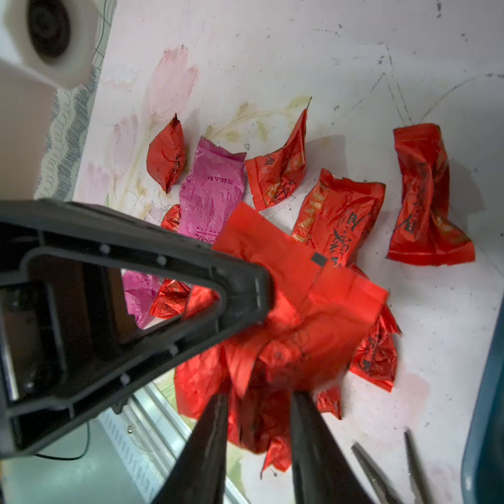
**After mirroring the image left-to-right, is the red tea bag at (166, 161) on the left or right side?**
right

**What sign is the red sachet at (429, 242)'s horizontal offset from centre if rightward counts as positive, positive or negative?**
positive

